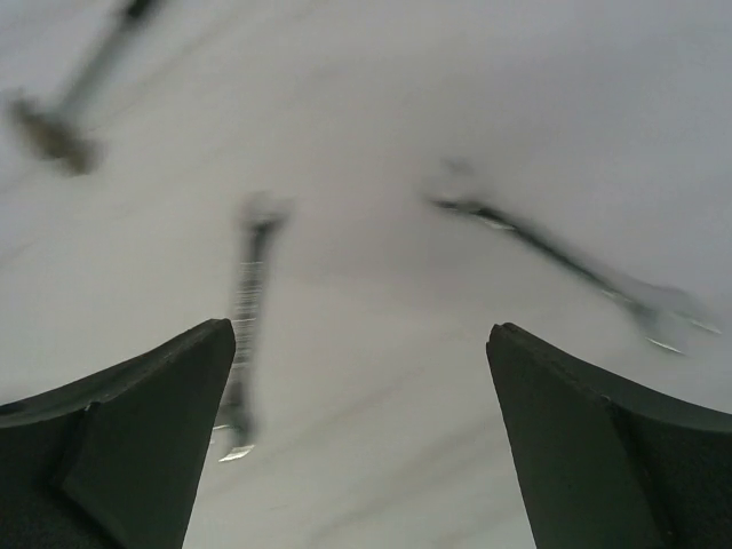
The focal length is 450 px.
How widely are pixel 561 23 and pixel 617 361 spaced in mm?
216

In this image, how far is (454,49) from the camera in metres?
0.293

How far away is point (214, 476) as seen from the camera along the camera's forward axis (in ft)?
0.837

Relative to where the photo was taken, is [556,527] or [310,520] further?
[310,520]

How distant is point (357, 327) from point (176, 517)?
0.542ft

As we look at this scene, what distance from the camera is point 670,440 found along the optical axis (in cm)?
6.3

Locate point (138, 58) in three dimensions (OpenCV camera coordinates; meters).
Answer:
(-0.166, -0.157, 0.320)

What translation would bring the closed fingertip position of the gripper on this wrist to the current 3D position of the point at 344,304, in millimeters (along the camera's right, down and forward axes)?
(-9, -2, 119)

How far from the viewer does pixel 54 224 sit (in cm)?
30.1

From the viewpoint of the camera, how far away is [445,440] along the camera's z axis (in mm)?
246

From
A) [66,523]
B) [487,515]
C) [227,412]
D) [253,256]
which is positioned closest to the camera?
[66,523]

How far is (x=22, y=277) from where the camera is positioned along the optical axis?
296mm

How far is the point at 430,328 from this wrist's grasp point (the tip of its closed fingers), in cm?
11.9

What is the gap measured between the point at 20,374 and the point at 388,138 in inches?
10.91

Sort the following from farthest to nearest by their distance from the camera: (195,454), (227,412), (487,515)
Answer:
(227,412), (487,515), (195,454)

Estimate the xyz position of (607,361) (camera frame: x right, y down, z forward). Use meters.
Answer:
(0.131, 0.047, 0.246)

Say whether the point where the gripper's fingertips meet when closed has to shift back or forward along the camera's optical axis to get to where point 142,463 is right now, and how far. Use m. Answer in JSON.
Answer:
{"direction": "back", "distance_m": 0.059}

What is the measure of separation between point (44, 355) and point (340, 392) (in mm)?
192

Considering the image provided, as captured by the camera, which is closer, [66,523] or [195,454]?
[66,523]

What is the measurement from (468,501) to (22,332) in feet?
0.964

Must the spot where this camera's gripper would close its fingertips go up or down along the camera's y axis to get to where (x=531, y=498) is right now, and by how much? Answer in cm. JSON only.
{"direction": "down", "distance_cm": 3.9}

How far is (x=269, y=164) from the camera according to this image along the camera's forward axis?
0.292m

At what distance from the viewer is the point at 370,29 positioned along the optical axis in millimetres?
303

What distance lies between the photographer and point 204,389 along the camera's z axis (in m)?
0.124

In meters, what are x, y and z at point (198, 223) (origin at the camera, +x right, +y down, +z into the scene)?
(-0.110, -0.035, 0.289)

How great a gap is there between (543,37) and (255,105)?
0.637 feet

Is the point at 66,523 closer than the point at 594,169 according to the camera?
Yes
